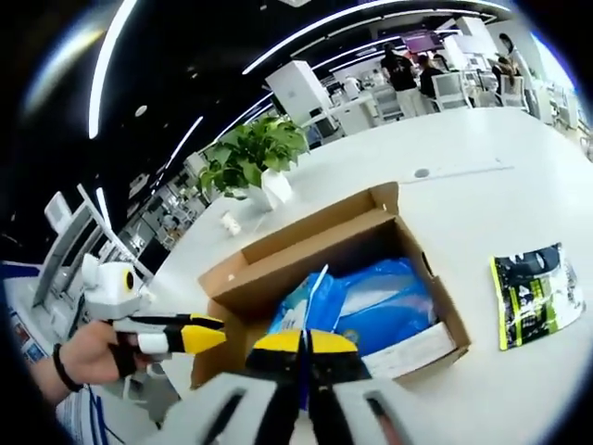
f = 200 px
Input: Report the depth value at the box located at (317, 250). [centimetres] Digits only.
Output: 24.2
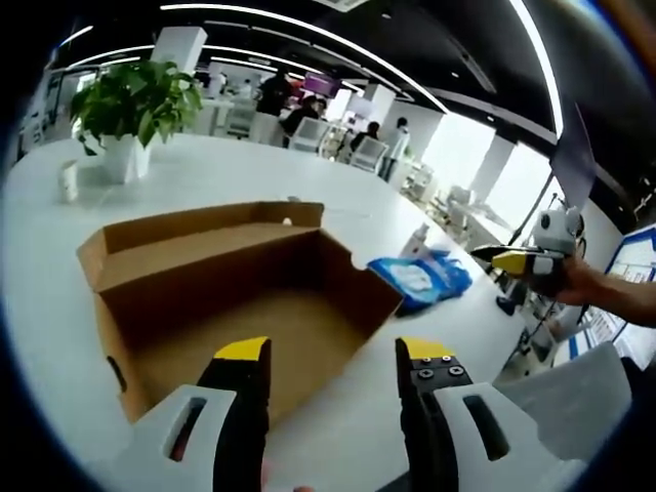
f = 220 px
Input: Report the depth value at the white counter located at (195, 170). [centimetres] Digits only.
Output: 48.7
